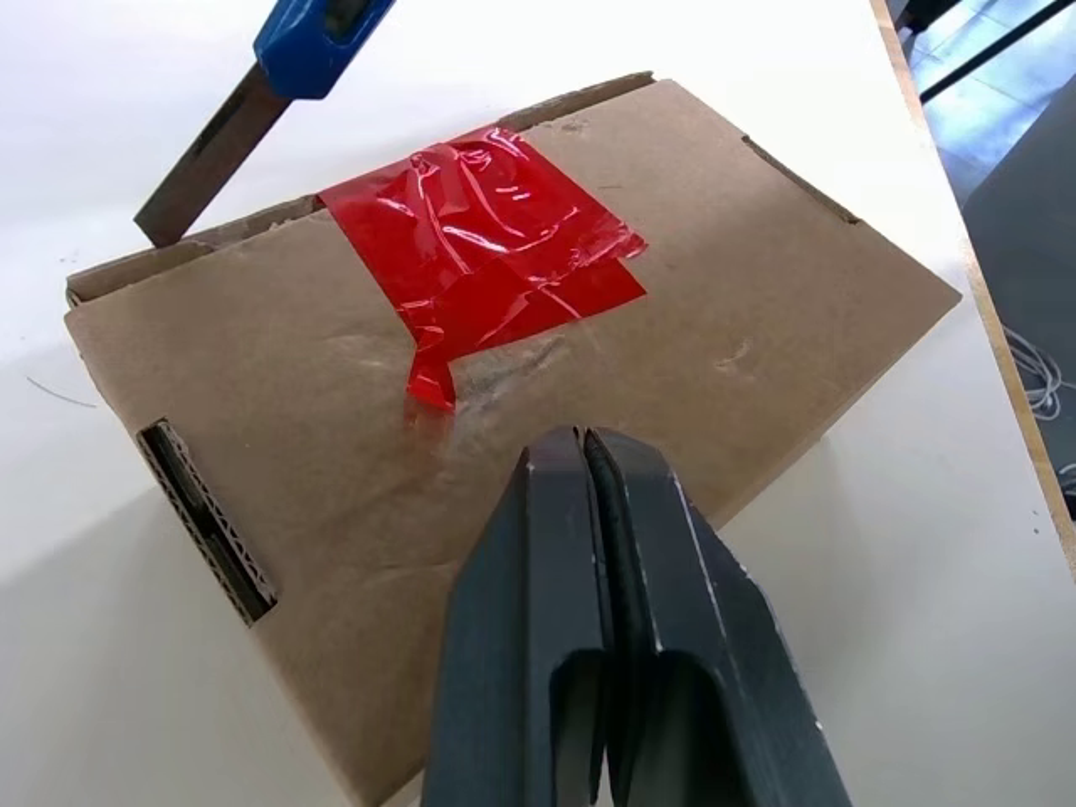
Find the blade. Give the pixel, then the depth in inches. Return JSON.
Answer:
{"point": [210, 153], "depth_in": 5}
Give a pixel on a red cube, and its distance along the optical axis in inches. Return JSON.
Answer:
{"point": null, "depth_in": null}
